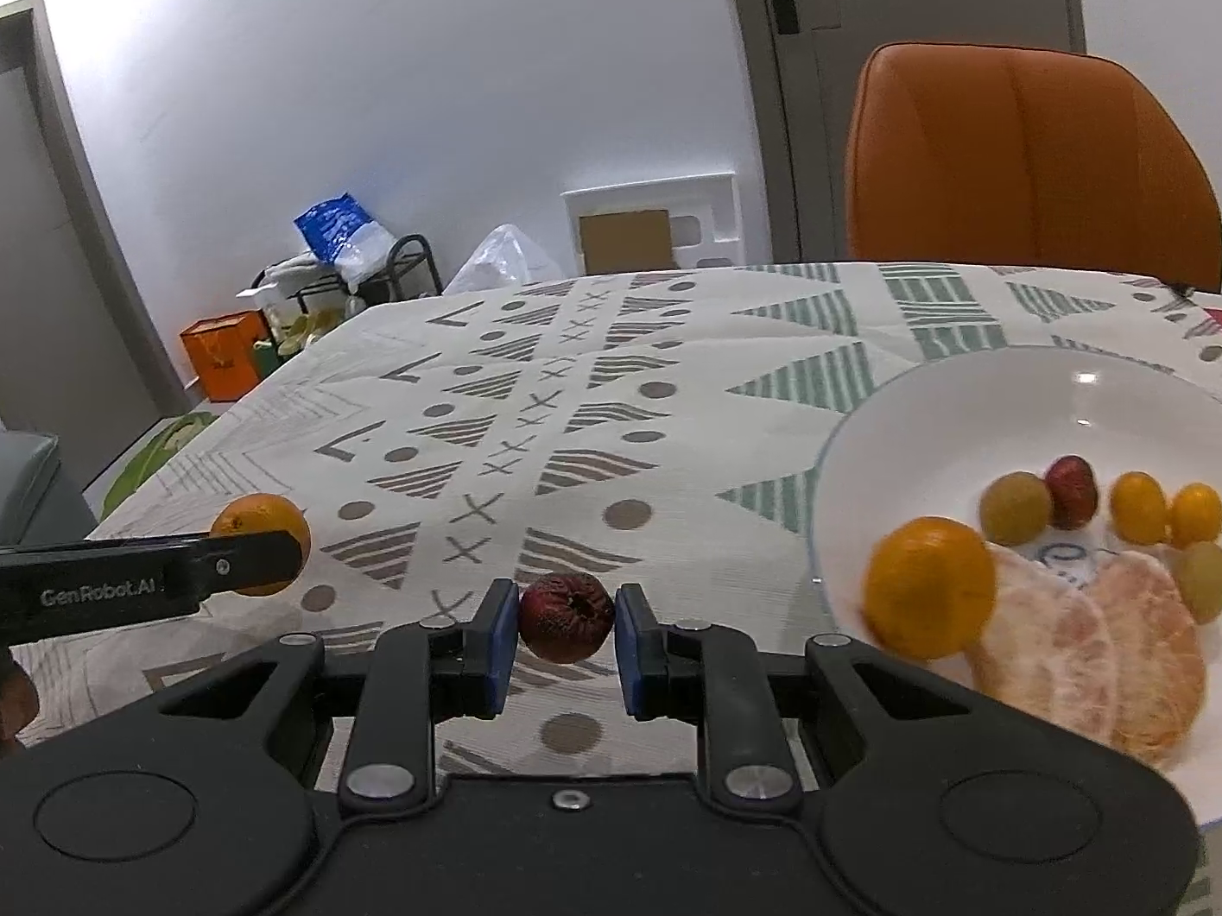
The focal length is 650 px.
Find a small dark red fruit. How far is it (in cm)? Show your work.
Pixel: (565, 617)
Endpoints: (566, 573), (566, 664)
Span in the image = 664 - 573 = 91 px
Physical span ≈ 1.8 cm
Depth = focal length * physical span / span in the image = 650 * 1.8 / 91 = 12.9 cm
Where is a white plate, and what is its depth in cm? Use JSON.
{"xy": [940, 407], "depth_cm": 21.7}
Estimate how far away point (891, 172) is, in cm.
51.5
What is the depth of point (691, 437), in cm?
28.2
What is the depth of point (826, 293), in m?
0.378
